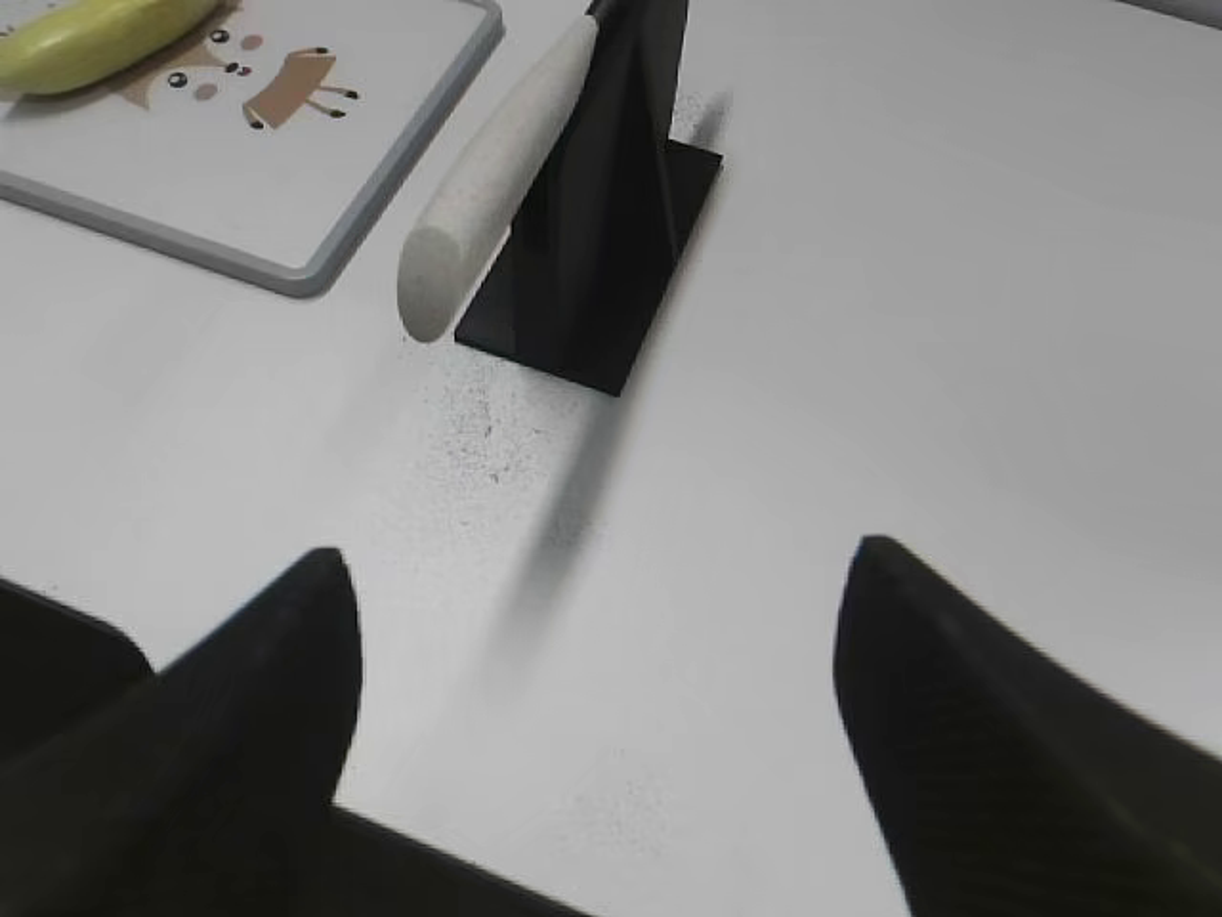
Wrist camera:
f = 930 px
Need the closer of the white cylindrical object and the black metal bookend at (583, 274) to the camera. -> Looks like the white cylindrical object.
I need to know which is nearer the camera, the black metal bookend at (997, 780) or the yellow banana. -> The black metal bookend sits closer.
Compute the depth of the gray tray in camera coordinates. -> Maybe 453 millimetres.
